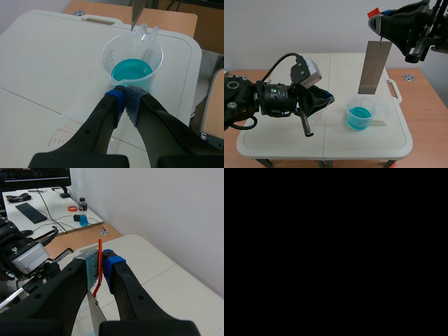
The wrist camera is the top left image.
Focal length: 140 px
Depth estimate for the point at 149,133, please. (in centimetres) It's roughly 9.2 centimetres from the lens.
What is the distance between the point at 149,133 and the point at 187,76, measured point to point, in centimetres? My estimate is 22.5 centimetres.
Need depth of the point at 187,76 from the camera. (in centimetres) Depth: 27.3 centimetres.
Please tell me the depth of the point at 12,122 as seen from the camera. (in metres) Roughly 0.264 metres from the viewpoint.
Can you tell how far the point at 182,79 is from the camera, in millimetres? The depth is 271 millimetres.
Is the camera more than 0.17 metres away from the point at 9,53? Yep.
